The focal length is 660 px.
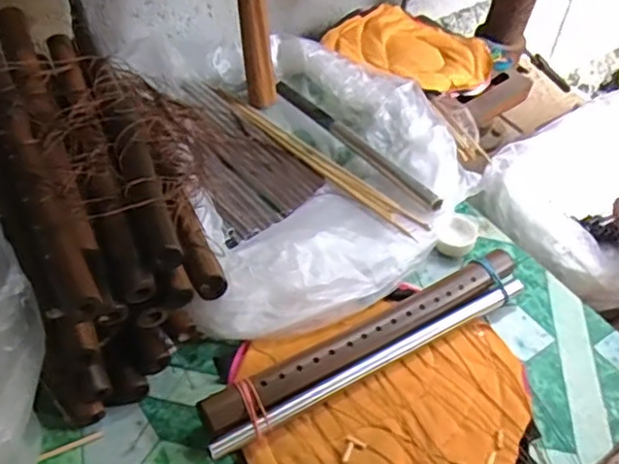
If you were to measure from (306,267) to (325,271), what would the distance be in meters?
0.013

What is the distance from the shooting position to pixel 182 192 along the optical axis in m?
0.409

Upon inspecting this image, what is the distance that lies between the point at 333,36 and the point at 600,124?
282 mm

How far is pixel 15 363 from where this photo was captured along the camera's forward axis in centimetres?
32.0

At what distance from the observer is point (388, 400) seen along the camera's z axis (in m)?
0.393

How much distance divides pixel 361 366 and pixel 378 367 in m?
0.012

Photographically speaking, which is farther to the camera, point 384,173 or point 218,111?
point 218,111

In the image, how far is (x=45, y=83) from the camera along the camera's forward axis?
1.422 ft

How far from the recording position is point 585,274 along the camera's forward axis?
1.690ft

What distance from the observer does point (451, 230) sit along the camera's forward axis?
48.6cm

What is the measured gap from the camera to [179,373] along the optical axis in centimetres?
39.9

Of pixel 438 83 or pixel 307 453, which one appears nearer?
pixel 307 453

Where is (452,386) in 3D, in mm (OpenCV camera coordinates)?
(87, 94, 403)

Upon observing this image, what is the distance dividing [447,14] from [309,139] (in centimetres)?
44.3

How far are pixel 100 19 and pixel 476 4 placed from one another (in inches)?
21.94

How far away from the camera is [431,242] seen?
0.470 m

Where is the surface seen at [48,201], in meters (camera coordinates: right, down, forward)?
(-0.139, -0.016, 0.354)

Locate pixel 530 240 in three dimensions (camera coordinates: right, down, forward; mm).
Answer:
(181, 7, 544)

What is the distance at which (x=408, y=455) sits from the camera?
371 millimetres

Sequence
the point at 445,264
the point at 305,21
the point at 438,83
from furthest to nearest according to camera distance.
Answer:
the point at 305,21 > the point at 438,83 > the point at 445,264

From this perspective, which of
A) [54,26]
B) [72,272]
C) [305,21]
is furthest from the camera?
[305,21]

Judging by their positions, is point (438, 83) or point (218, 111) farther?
point (438, 83)
